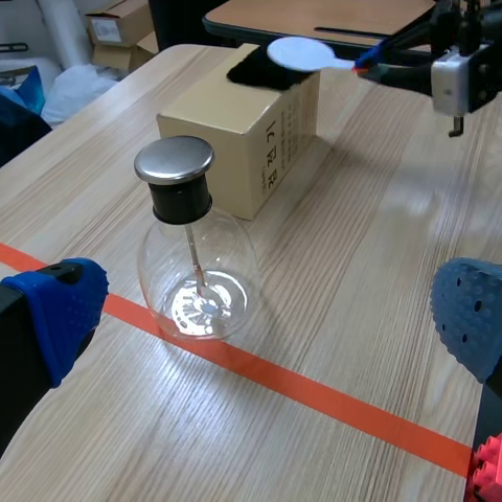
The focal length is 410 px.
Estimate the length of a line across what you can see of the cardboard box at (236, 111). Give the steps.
Real size ≈ 13.0 cm
Opposite edges: (206, 76), (287, 171)
Size in the image = √((287 - 206)² + (171 - 76)²) = 125 px
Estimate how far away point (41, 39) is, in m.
2.27
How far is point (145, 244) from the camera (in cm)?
29.9
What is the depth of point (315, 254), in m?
0.39
